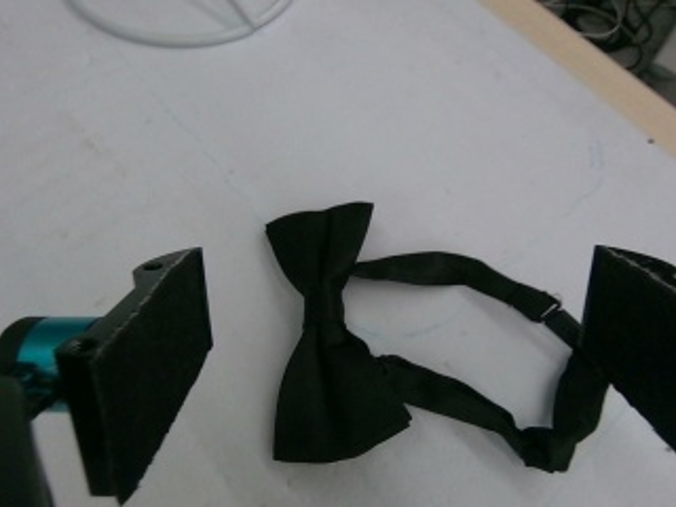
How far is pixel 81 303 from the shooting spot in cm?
17.9

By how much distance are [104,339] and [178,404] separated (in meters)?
0.026

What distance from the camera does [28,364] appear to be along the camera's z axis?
0.223 feet

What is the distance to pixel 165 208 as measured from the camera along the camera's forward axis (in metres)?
0.202

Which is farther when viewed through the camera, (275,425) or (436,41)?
(436,41)

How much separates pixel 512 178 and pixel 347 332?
0.124 meters

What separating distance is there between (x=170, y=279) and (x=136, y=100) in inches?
7.08

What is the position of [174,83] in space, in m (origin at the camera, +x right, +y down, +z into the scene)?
(-0.083, -0.087, 0.234)

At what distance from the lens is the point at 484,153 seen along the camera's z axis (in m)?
0.235

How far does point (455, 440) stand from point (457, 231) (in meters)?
0.091

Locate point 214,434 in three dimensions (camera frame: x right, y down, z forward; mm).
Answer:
(-44, 64, 164)

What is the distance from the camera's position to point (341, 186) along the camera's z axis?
217mm

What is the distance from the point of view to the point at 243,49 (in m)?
0.250

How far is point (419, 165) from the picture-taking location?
0.227 meters

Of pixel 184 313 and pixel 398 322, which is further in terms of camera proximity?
pixel 398 322

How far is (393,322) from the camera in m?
0.189

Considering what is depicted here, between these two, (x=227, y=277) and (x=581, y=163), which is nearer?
(x=227, y=277)

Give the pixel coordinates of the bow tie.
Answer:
(330,339)
